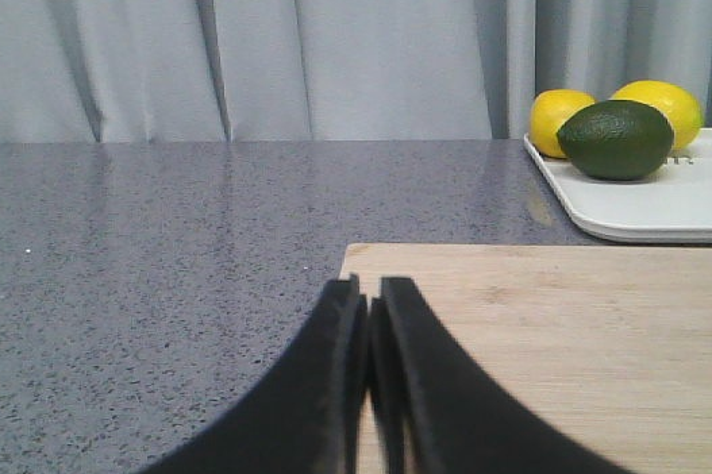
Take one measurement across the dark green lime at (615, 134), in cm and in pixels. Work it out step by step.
True size ≈ 6.2 cm
Opposite edges: (615, 100), (615, 178)
Size in pixels = 178 - 100 = 78 px
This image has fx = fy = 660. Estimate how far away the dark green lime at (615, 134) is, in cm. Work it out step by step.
Distance from the camera = focal length * true size / size in pixels = 660 * 6.2 / 78 = 52.5 cm
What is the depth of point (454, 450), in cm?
6.6
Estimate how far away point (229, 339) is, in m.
0.33
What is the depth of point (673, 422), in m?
0.24
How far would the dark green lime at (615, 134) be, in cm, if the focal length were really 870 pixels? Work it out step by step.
Distance from the camera = focal length * true size / size in pixels = 870 * 6.2 / 78 = 69.2 cm
